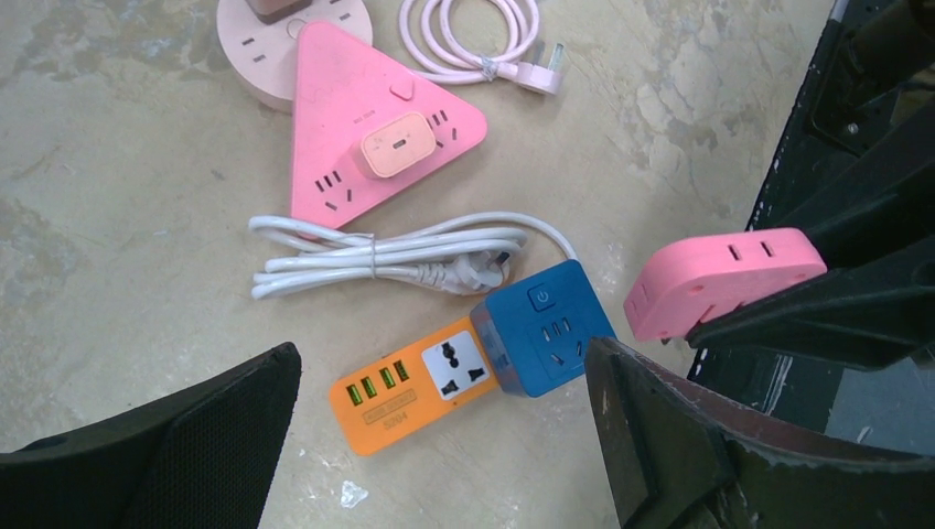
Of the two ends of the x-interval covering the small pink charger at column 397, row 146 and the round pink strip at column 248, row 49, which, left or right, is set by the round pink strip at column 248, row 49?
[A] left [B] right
A
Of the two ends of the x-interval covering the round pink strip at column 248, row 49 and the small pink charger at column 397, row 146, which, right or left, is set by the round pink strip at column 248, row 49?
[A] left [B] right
A
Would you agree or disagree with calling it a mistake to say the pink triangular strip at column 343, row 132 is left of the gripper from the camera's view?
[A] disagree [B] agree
A
